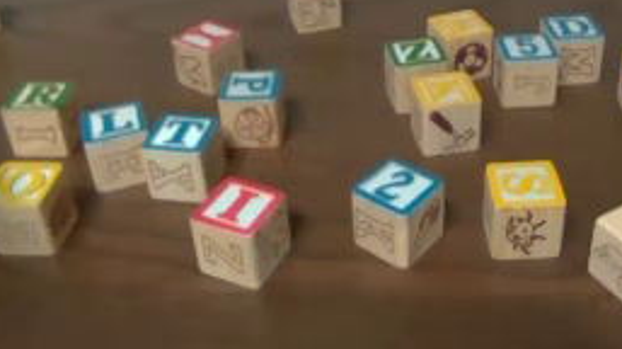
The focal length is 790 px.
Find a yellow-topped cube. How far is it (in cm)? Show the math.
Pixel: (27, 214)
Endpoints: (26, 161), (26, 253)
Span in the image = 253 - 161 = 92 px
Physical span ≈ 4.0 cm
Depth = focal length * physical span / span in the image = 790 * 4.0 / 92 = 34.3 cm
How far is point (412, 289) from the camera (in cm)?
32.3
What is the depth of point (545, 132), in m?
0.413
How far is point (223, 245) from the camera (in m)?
0.321
